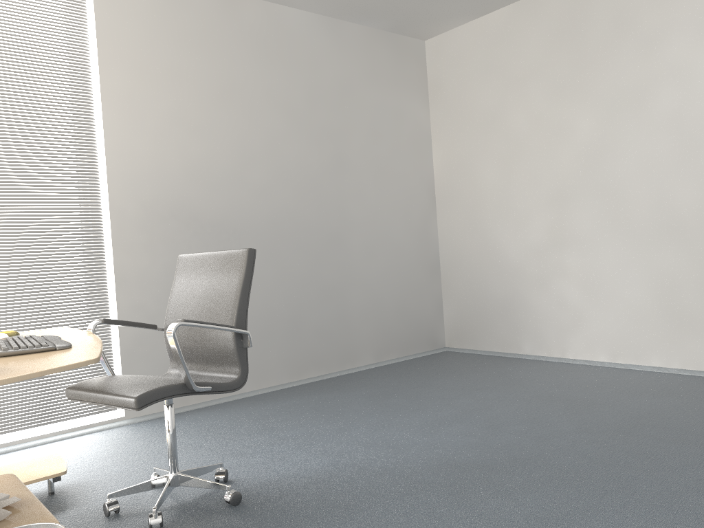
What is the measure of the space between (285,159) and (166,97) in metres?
1.02

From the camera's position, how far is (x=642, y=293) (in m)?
4.43

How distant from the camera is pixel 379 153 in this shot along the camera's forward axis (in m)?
5.43

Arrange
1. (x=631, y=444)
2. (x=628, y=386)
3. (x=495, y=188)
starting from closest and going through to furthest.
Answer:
(x=631, y=444), (x=628, y=386), (x=495, y=188)

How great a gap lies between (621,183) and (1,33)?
166 inches

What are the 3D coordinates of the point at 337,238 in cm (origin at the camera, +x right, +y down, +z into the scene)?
(-12, -21, 509)

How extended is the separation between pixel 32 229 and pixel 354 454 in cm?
235

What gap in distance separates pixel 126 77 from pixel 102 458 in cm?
239

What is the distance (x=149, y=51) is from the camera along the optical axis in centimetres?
410

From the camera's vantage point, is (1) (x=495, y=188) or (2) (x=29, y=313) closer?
(2) (x=29, y=313)

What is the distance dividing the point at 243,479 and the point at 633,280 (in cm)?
319

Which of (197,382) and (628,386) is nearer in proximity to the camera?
(197,382)

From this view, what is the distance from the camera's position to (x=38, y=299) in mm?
3679

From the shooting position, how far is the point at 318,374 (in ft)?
16.1

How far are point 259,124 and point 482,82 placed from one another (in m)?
2.07

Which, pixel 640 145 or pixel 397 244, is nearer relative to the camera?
pixel 640 145

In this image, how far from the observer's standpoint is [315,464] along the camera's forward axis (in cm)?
291

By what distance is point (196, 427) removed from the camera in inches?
147

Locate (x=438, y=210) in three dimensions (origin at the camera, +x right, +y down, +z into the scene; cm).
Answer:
(84, -52, 587)

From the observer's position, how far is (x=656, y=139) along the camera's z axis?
14.1 ft

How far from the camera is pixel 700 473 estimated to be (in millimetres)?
2479

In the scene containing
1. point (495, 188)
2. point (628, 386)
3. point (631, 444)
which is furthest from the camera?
point (495, 188)

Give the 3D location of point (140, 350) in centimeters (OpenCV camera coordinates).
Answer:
(-139, 57, 400)
